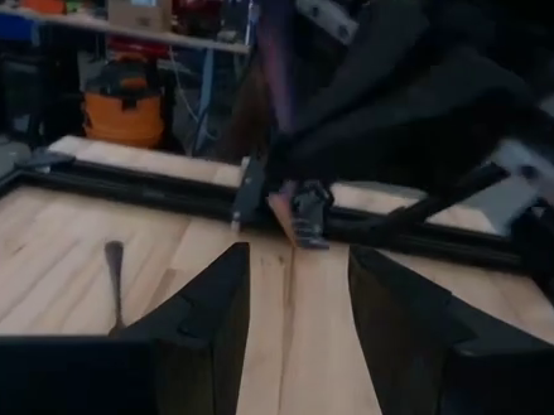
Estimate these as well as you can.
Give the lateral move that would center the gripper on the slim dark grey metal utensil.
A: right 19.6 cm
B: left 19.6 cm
B
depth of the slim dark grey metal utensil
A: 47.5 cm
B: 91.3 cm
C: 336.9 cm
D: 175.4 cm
A
